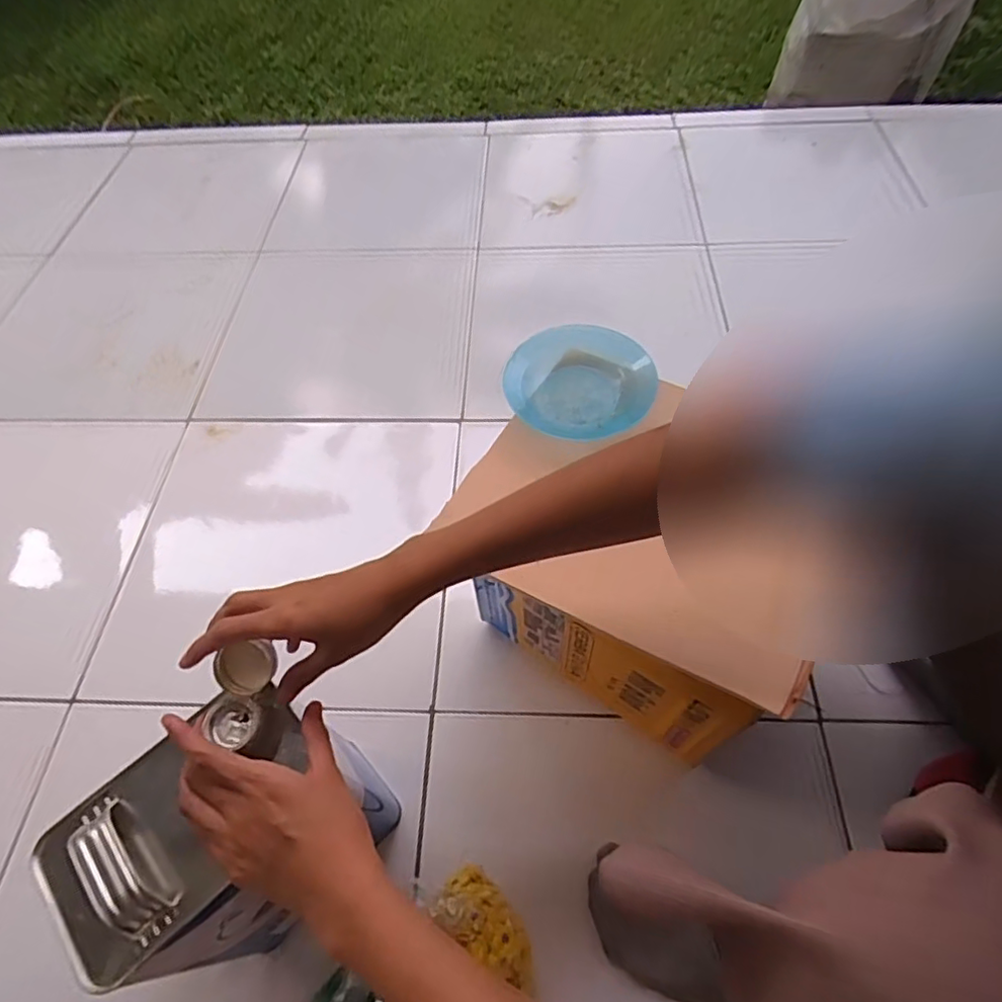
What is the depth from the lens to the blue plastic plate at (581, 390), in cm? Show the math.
Edge pixels: (502, 382), (658, 382)
Real size across the line of sight ~ 13.6 cm
Apparent size = 658 - 502 = 156 px
Focal length ~ 600 px
Distance = focal length * real size / apparent size = 600 * 13.6 / 156 = 52.3 cm
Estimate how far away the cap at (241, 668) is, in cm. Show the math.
Edge pixels: (212, 667), (277, 667)
Real size across the line of sight ~ 4.5 cm
Apparent size = 277 - 212 = 65 px
Distance = focal length * real size / apparent size = 600 * 4.5 / 65 = 41.5 cm
